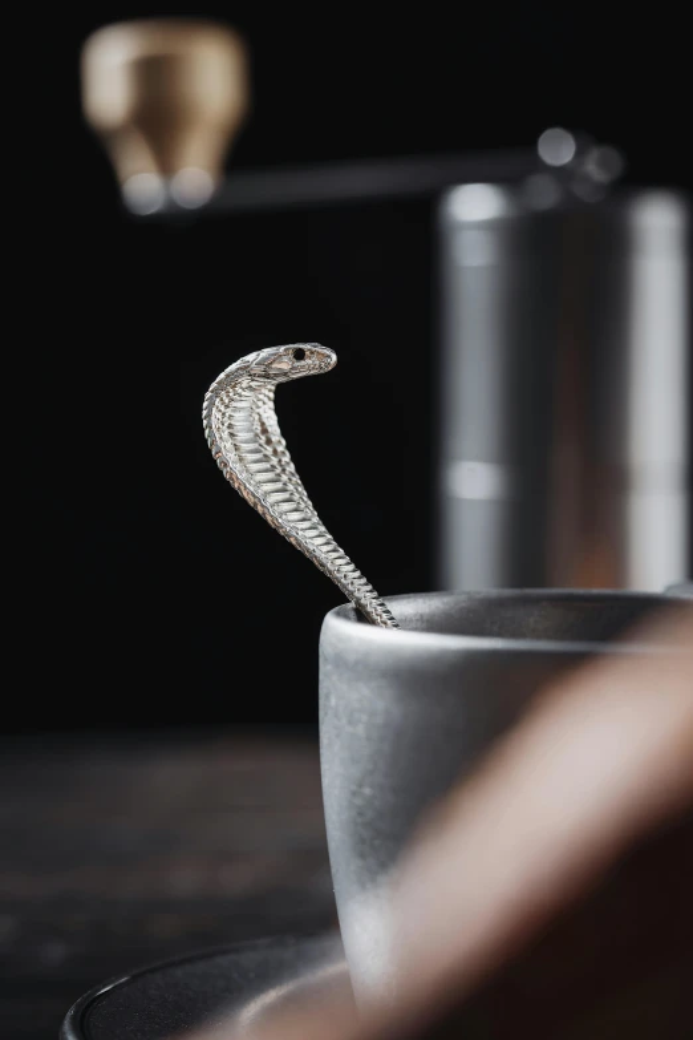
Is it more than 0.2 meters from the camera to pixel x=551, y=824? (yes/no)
yes

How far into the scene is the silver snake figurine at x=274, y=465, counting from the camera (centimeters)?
47.0 centimeters

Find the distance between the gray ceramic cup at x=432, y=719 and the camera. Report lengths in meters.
0.418 meters

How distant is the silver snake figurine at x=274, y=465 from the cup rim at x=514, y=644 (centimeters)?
8.1 centimeters

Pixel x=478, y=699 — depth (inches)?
16.3 inches

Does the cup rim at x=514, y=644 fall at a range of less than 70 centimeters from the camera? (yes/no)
yes

